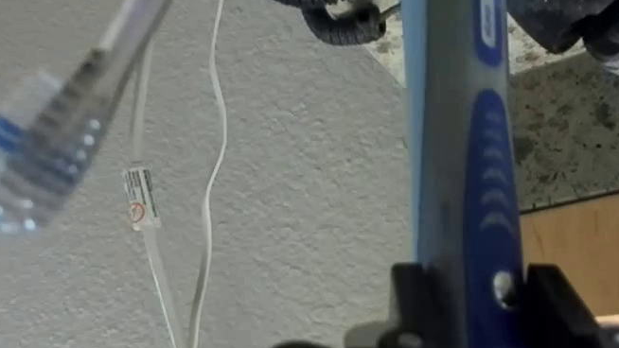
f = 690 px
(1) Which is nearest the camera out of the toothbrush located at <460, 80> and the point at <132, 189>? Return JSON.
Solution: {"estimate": "toothbrush located at <460, 80>"}
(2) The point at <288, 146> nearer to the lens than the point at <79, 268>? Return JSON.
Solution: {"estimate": true}
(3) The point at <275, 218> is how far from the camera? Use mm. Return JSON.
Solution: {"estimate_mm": 454}
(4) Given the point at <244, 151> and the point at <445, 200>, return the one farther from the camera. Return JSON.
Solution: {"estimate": "point at <244, 151>"}
